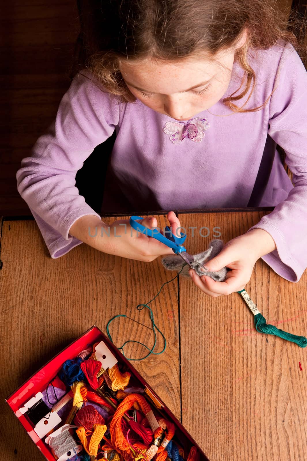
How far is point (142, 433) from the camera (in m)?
0.645
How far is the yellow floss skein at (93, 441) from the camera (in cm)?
63.8
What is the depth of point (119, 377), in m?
0.670
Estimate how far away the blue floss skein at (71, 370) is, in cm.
67.1
